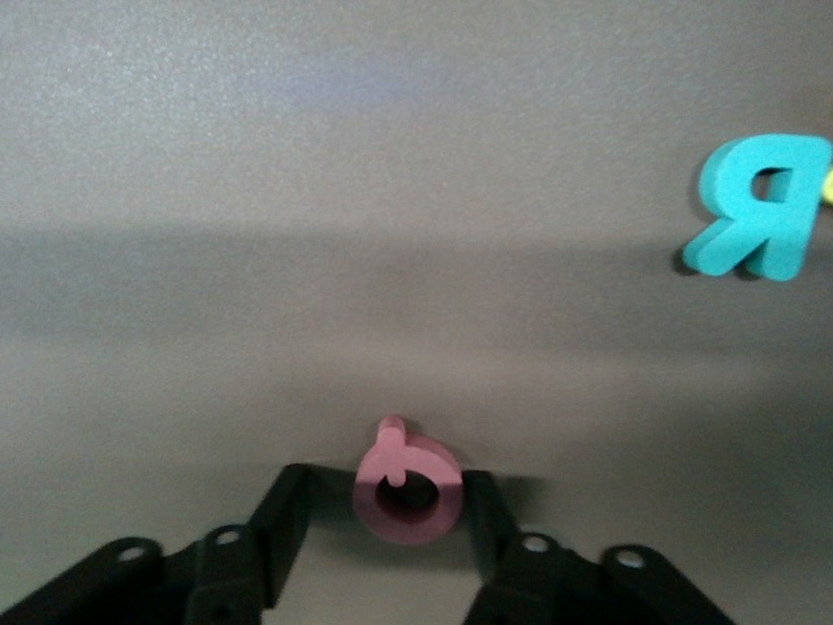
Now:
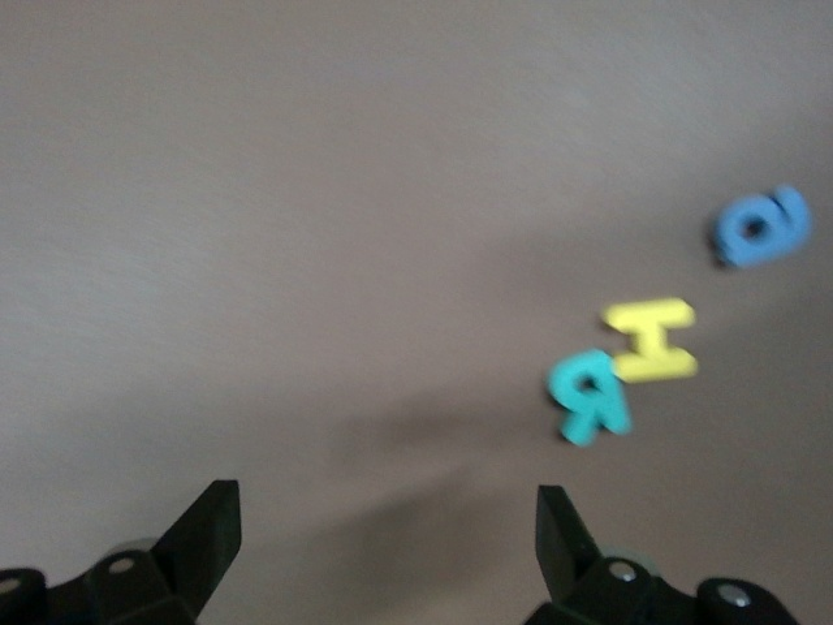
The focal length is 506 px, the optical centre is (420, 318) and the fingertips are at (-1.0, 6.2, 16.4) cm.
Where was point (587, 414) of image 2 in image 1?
[748, 229]
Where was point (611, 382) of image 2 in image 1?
[811, 194]
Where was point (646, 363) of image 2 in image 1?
out of view
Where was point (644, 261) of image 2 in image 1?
out of view
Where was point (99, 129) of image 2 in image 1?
out of view
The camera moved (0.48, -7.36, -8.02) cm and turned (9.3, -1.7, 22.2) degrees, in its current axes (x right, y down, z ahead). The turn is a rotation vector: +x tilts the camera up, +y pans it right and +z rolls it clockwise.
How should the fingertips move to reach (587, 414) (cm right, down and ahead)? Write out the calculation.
Same point in image 1: (748, 229)
Lens distortion: small
Without the rotation = (748, 229) rotated by (-9.3, 1.7, -22.2) degrees = (716, 192)
Parallax in y = 192 − 414 = -222 px
Pixels from centre = 192 − 318 = -126 px
Depth = (focal length × move down − pixels from centre × move ahead) ÷ parallax = (506 × (-7.36) − (-126) × (-8.02)) ÷ (-222) = (-3724.16 − 1010.52) ÷ (-222) = -4734.68 ÷ (-222) = 21.3 cm
Right of the camera = (x − centre x) × depth ÷ focal length = (587 − 420) × 21.3 ÷ 506 = 7.0 cm
Down from the camera = (y − centre y) × depth ÷ focal length = (414 − 318) × 21.3 ÷ 506 = 4.0 cm
Offset = (right, down, depth) − fingertips = (7.0, 4.0, 21.3) − (-1.0, 6.2, 16.4) = (8.0, -2.2, 4.9) cm
Between the fingers? no
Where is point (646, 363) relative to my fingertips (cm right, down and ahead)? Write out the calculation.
Same point in image 1: out of view, so can't triangulate
Depth by eye ≈ 19.9 cm
Right of the camera = (x − centre x) × depth ÷ focal length = (646 − 420) × 19.9 ÷ 506 = 8.9 cm
Down from the camera = (y − centre y) × depth ÷ focal length = (363 − 318) × 19.9 ÷ 506 = 1.8 cm
Offset = (right, down, depth) − fingertips = (8.9, 1.8, 19.9) − (-1.0, 6.2, 16.4) = (9.9, -4.4, 3.5) cm
Between the fingers? no
